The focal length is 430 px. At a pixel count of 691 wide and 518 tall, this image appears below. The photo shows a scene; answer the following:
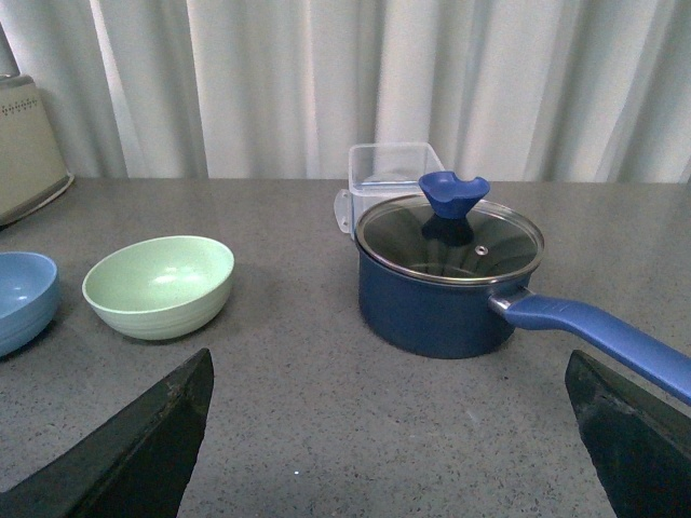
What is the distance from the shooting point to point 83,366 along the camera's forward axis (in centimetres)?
37.7

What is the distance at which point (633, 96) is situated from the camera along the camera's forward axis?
0.704m

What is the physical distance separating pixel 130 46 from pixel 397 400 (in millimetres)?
669

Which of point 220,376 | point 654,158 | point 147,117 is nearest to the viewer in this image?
point 220,376

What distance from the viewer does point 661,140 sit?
2.497 ft

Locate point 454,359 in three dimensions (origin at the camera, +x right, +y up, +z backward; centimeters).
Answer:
(9.6, -8.5, -38.3)

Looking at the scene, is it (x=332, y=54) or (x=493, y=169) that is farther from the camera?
(x=493, y=169)

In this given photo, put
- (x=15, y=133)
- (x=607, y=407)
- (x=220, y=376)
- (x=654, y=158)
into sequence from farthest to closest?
1. (x=654, y=158)
2. (x=15, y=133)
3. (x=220, y=376)
4. (x=607, y=407)

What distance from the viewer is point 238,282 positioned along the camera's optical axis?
0.493m

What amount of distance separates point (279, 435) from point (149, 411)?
0.259 metres

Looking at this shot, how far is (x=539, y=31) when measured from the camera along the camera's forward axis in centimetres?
64.2

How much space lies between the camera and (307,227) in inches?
24.36

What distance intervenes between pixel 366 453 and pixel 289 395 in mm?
81

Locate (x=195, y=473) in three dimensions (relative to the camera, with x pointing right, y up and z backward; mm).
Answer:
(-102, -142, -289)

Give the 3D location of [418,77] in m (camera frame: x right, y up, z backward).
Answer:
(0.115, 0.297, -0.678)

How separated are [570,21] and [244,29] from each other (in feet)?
1.662

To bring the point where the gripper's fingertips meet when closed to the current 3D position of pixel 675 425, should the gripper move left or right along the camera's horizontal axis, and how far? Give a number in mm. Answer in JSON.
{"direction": "right", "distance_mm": 49}

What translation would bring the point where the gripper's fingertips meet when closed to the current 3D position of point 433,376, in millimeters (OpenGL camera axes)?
(67, -73, -266)

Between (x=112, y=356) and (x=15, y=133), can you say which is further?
(x=15, y=133)

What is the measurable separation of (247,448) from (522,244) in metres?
0.281

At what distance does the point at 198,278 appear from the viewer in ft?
1.532

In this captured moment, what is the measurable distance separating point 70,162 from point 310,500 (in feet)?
2.547

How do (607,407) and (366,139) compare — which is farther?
(366,139)

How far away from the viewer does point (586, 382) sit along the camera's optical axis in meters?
0.093

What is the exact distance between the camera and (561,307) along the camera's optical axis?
300mm

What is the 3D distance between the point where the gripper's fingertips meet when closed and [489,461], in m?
0.245

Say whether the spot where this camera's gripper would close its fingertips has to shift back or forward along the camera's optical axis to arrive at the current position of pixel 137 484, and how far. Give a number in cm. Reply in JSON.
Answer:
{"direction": "back", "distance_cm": 3.0}
